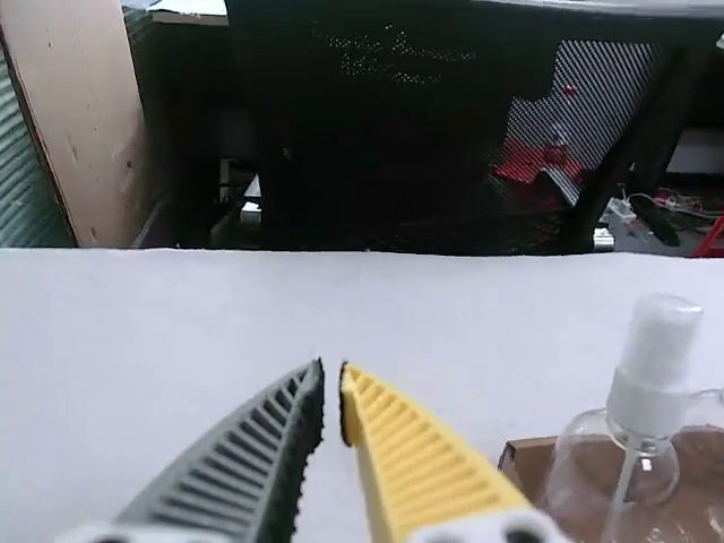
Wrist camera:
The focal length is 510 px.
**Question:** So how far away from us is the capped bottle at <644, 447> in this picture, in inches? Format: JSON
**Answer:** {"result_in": 6.7}

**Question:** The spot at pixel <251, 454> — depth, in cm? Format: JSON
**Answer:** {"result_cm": 9.2}

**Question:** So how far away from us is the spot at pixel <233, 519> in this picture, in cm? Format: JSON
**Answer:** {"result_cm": 7.9}

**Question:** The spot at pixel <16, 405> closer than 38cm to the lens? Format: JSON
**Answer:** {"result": true}

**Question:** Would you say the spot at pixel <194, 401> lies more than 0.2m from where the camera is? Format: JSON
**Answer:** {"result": true}

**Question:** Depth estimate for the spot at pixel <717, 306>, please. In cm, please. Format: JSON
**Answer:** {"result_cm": 40.3}

